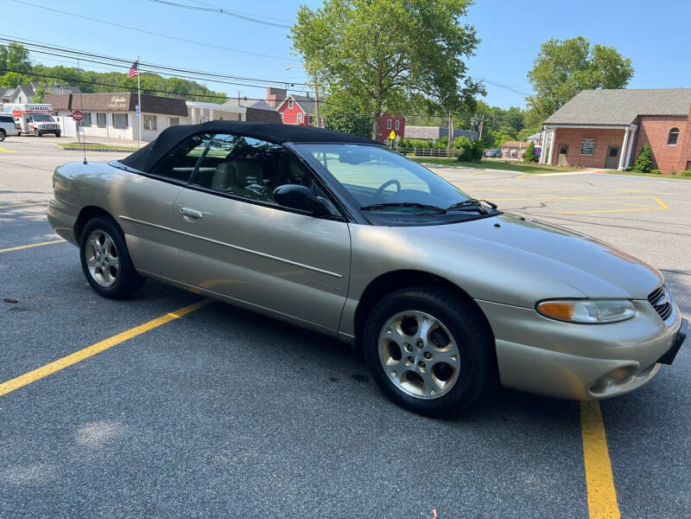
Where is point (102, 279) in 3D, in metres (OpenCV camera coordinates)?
(-2.12, 0.18, 4.57)

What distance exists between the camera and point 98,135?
60.0m

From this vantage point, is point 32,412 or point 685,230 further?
point 685,230

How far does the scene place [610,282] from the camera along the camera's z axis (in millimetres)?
2766

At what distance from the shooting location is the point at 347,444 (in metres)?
2.69

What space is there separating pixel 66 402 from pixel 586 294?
9.30 feet

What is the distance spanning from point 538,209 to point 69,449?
12.2 metres

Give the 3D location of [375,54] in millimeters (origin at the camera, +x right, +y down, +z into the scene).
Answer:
(2231, -15291, 39250)

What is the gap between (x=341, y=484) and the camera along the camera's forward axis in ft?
7.77

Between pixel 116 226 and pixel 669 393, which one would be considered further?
pixel 116 226

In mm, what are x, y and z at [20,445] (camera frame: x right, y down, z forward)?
(-1558, 887, 2512)

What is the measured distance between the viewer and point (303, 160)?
3459 millimetres

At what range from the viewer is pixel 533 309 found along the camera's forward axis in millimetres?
2594

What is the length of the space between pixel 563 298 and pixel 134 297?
3.61m

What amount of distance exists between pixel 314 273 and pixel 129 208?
1844 mm

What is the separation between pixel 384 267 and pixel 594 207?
13051 millimetres

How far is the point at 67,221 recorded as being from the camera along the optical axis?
471 cm

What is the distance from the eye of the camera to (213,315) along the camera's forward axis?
441cm

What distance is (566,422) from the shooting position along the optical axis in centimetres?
304

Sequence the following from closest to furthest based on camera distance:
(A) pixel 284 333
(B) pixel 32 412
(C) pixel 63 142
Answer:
(B) pixel 32 412 < (A) pixel 284 333 < (C) pixel 63 142

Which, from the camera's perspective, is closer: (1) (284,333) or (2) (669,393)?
(2) (669,393)

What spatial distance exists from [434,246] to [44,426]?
2.24 meters

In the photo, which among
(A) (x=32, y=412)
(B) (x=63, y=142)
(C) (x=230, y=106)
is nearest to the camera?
(A) (x=32, y=412)
